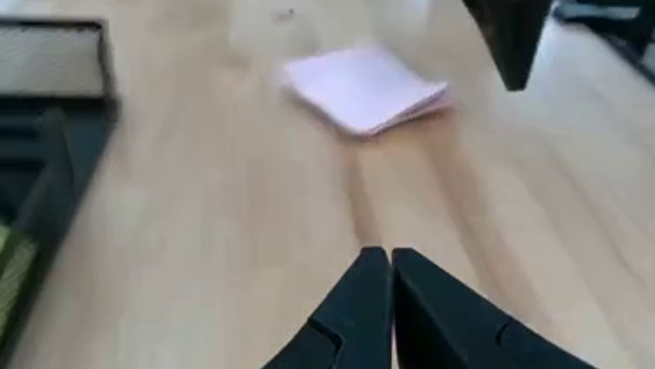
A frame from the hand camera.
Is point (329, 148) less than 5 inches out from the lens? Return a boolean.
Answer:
False
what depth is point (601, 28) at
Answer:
Roughly 19 inches from the viewpoint.
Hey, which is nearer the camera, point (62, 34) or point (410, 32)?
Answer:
Point (62, 34) is closest.
